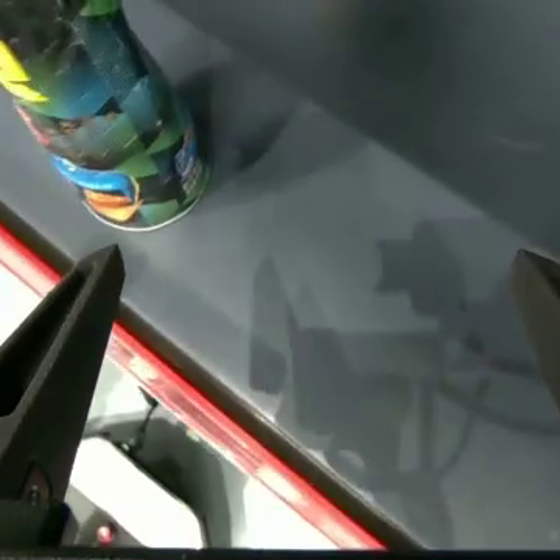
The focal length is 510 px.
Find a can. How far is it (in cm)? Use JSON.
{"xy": [59, 49], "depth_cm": 14.2}
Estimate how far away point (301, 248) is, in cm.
25.6
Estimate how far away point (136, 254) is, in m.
0.256
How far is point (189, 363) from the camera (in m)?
0.242
